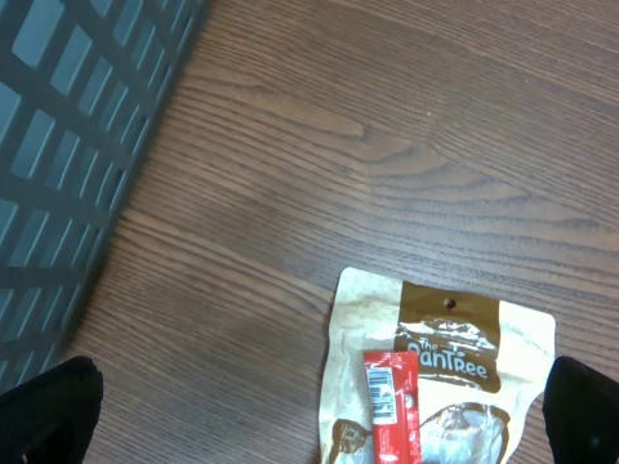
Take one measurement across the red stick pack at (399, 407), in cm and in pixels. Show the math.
Actual size ≈ 2.7 cm
Edges: (373, 408), (417, 407)
Size in the image = √((417 − 373)² + (408 − 407)²) = 44 px
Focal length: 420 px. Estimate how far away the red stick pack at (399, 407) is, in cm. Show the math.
Depth = focal length × actual size ÷ size in the image = 420 × 2.7 ÷ 44 = 25.8 cm
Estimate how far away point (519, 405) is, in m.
0.270
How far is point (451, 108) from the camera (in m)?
0.315
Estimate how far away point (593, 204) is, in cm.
30.9
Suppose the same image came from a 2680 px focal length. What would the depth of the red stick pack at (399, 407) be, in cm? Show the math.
Depth = focal length × actual size ÷ size in the image = 2680 × 2.7 ÷ 44 = 164.5 cm
